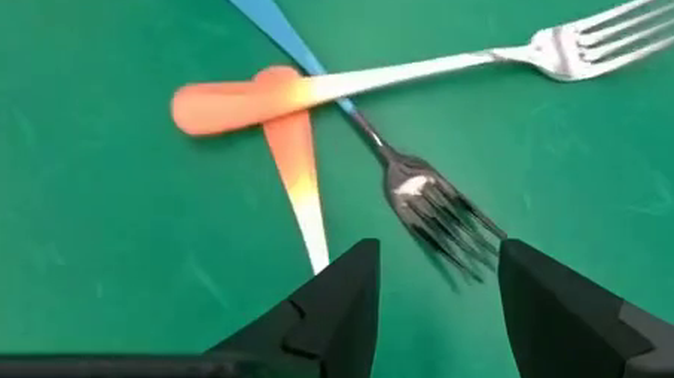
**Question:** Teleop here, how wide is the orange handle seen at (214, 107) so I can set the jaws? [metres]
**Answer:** 0.018 metres

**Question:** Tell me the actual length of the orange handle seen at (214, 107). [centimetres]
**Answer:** That's around 5.1 centimetres.

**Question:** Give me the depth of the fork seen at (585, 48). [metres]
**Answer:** Roughly 0.201 metres from the viewpoint.

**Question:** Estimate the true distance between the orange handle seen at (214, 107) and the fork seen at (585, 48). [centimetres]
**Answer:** Just about 15.0 centimetres.

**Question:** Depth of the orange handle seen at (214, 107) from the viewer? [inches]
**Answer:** Looks like 7.1 inches.

